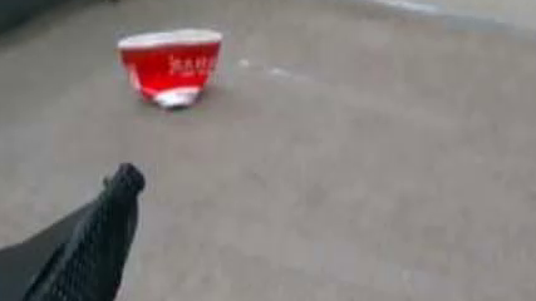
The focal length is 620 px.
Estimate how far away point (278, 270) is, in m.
0.69
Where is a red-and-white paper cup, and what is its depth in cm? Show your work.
Pixel: (167, 64)
Edges: (128, 73), (215, 65)
Size in pixels = √((215 − 128)² + (73 − 65)²) = 87 px
Physical size ≈ 13.4 cm
Distance = focal length × physical size ÷ size in pixels = 620 × 13.4 ÷ 87 = 95.5 cm
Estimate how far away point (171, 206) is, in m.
0.77
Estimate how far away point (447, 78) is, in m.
1.14
